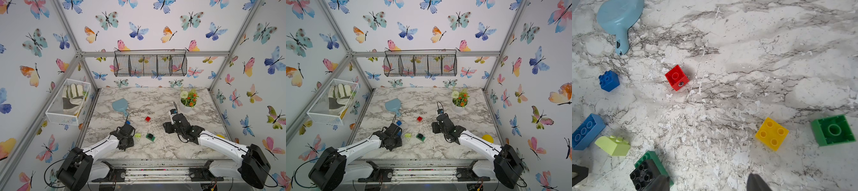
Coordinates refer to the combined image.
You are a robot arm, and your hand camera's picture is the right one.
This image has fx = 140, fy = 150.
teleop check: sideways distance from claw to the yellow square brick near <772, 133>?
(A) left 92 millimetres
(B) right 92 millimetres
(B)

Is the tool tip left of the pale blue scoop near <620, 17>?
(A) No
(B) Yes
(A)

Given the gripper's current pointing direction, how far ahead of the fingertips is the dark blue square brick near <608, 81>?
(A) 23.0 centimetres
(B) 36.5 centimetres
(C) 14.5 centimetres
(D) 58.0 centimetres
(A)

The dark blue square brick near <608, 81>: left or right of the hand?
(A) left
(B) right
(A)

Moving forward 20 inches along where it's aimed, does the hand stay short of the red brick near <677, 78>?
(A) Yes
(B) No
(B)

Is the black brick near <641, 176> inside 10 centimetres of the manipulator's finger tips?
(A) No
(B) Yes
(A)

